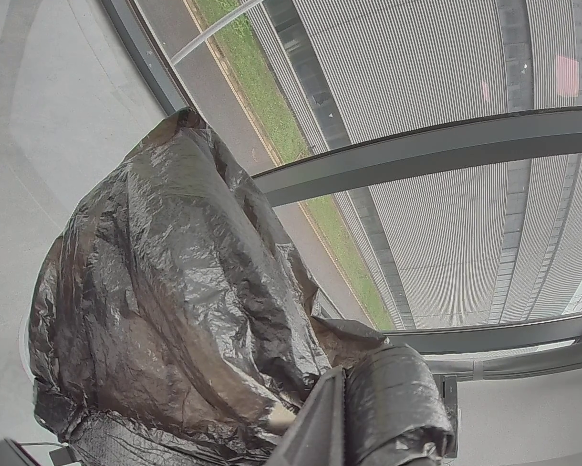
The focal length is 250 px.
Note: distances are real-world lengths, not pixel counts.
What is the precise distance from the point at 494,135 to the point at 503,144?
4.2 centimetres

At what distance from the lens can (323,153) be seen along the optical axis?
82.8 centimetres

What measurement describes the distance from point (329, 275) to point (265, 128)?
790mm

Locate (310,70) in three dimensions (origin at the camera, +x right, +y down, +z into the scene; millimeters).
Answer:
(39, -480, 661)

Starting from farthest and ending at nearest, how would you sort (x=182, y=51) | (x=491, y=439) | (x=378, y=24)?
(x=491, y=439) > (x=182, y=51) > (x=378, y=24)

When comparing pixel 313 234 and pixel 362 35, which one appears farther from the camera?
pixel 313 234

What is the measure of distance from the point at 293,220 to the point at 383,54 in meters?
0.734

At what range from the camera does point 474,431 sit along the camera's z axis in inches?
41.71

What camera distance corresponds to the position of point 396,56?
545 millimetres

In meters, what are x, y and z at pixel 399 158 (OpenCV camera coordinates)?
(0.294, -0.212, 0.628)

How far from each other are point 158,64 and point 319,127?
2.044ft

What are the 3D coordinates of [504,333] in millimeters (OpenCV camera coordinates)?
(1386, 681, 1177)

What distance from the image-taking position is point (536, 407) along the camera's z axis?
906mm

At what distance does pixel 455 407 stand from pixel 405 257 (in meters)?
1.183

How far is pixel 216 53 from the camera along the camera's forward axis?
2.296 ft

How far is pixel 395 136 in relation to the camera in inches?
27.46

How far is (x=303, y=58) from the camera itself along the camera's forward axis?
64.2 cm

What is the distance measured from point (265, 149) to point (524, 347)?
200.4 cm

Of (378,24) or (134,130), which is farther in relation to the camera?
(134,130)

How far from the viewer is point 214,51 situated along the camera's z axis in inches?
27.41

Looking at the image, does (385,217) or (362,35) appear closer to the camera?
(362,35)

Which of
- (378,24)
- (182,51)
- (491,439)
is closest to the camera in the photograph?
(378,24)

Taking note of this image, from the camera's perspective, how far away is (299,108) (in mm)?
755
